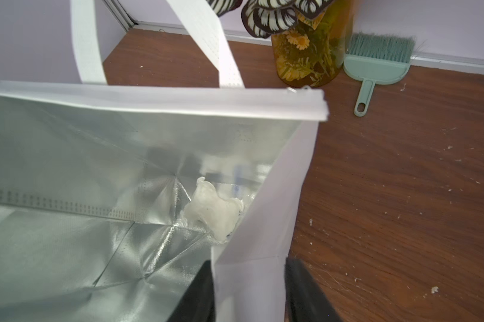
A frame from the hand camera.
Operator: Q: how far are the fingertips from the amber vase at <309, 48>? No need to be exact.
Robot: From the end effector fingertips to the amber vase at <309, 48> it is 36 cm.
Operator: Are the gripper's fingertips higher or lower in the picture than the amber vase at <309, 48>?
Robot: The gripper's fingertips are lower in the picture.
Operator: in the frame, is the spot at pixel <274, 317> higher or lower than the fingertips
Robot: The spot at pixel <274, 317> is lower in the frame.
